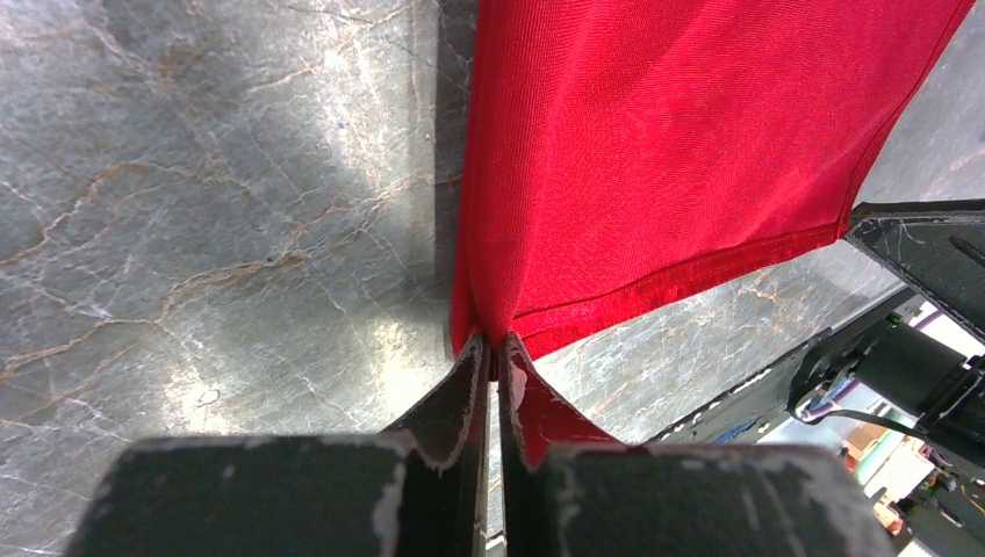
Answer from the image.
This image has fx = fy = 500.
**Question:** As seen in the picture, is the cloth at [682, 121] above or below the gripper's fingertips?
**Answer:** In the picture, the cloth at [682, 121] is above the gripper's fingertips.

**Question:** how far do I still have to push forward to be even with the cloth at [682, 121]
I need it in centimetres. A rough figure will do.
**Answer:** 6 cm ahead.

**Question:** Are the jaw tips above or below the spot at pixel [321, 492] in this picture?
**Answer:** In the picture, the jaw tips are above the spot at pixel [321, 492].

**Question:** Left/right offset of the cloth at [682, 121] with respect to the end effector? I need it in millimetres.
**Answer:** I'd say 60 mm right.

